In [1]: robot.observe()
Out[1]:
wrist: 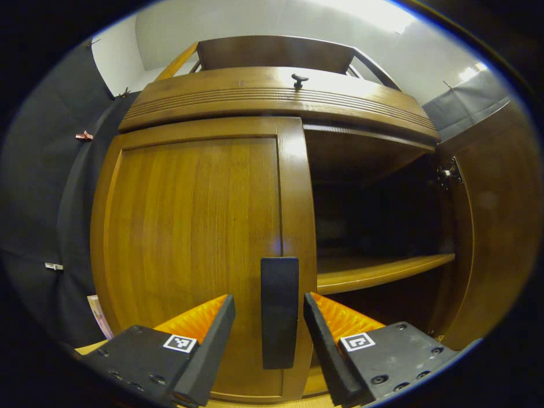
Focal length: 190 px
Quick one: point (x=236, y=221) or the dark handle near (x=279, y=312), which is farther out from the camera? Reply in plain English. Of the dark handle near (x=279, y=312) and point (x=236, y=221), the more distant from the viewpoint is point (x=236, y=221).
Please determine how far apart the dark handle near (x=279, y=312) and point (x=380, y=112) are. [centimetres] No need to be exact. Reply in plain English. The straight-line distance between the dark handle near (x=279, y=312) and point (x=380, y=112) is 33 cm.
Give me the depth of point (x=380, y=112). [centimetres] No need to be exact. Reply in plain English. The picture puts point (x=380, y=112) at a depth of 22 cm.
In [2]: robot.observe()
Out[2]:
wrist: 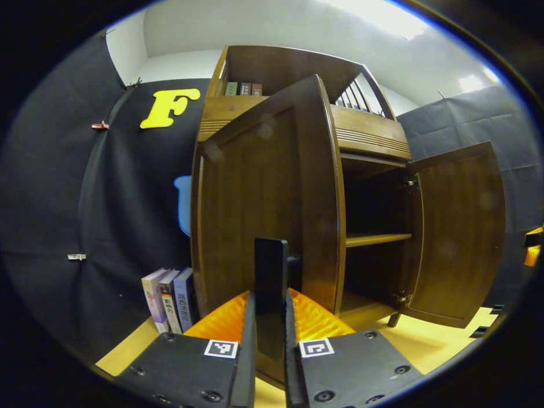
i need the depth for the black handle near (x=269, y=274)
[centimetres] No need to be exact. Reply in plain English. The black handle near (x=269, y=274) lies at roughly 12 cm from the camera.
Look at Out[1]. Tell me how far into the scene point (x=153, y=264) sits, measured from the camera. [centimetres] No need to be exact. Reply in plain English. The distance between the camera and point (x=153, y=264) comes out to 16 cm.
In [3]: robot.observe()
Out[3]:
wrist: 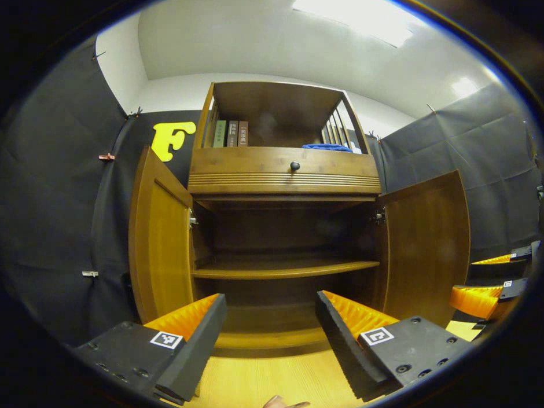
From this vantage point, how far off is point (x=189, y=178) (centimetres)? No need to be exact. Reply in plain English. Relative to the camera, point (x=189, y=178) sits at a depth of 45 cm.
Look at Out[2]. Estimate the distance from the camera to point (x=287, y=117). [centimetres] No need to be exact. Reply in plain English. The camera is separated from point (x=287, y=117) by 18 cm.
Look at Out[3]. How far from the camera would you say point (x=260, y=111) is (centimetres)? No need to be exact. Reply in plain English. The camera is separated from point (x=260, y=111) by 83 cm.
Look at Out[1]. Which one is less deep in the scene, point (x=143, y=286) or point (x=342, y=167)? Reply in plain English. Of point (x=143, y=286) and point (x=342, y=167), nearest the camera position is point (x=143, y=286).
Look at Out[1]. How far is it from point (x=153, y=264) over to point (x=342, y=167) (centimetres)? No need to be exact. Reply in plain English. The segment joining point (x=153, y=264) and point (x=342, y=167) has a length of 37 cm.
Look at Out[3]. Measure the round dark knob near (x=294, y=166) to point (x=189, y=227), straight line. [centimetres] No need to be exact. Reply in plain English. distance from the round dark knob near (x=294, y=166) to point (x=189, y=227) is roughly 32 cm
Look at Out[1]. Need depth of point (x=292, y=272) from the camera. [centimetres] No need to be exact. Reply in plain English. The distance between the camera and point (x=292, y=272) comes out to 14 cm.
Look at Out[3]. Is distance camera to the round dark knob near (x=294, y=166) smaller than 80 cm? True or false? true
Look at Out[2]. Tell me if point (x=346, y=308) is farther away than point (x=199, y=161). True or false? true
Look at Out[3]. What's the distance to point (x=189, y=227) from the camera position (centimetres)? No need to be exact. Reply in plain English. Point (x=189, y=227) has a depth from the camera of 42 cm.
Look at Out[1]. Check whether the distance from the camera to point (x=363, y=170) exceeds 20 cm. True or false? true
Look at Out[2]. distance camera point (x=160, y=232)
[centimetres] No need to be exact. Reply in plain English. Along the camera's viewing axis, point (x=160, y=232) is 70 cm out.
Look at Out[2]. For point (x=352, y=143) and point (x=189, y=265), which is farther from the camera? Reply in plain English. Given point (x=352, y=143) and point (x=189, y=265), the farther one from the lens is point (x=189, y=265).
